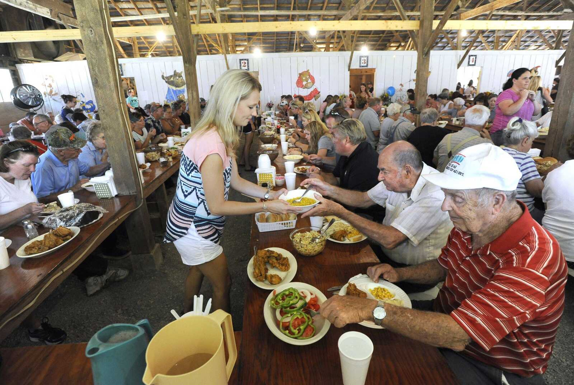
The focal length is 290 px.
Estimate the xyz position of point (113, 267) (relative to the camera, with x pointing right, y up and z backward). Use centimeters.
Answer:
(-197, -85, -327)

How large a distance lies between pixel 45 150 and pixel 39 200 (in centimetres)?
237

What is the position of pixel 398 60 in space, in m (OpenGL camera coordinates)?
(5.08, 5.97, -13.11)

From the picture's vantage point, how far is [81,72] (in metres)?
12.7

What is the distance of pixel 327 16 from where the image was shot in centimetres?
1341

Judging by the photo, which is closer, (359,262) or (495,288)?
(495,288)

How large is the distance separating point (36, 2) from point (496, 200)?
20.7 feet

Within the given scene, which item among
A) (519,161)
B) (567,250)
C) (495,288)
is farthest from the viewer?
(519,161)

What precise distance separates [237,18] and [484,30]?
12.3 m

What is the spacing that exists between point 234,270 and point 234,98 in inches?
85.3

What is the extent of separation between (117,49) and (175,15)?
9.90 metres

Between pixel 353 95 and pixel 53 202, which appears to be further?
pixel 353 95

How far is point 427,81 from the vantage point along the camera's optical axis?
264 inches

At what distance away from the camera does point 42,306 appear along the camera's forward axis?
283 centimetres

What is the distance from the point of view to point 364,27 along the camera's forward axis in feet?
25.9

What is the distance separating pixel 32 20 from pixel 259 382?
1720 centimetres

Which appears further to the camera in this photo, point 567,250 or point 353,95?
point 353,95

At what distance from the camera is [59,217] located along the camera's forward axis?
2.16 m

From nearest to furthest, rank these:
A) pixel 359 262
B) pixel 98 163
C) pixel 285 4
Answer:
pixel 359 262 < pixel 98 163 < pixel 285 4

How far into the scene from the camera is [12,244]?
6.29ft

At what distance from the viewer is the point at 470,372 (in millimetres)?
1271

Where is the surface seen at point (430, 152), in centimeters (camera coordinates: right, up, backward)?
(215, 60, -432)

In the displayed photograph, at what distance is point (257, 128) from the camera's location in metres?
11.0
